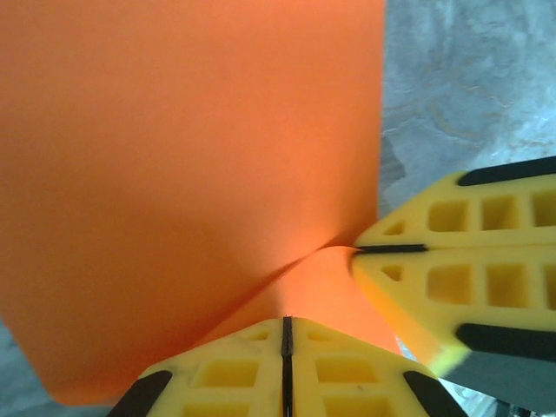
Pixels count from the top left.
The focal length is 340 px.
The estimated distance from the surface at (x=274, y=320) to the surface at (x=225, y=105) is 52 millimeters.
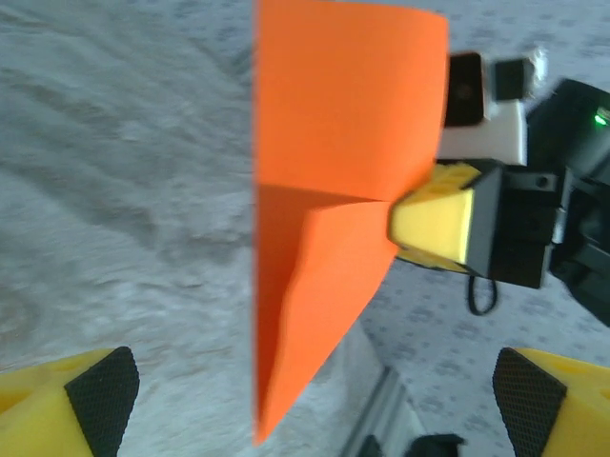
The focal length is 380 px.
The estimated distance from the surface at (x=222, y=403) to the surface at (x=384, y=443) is 350 millimeters.
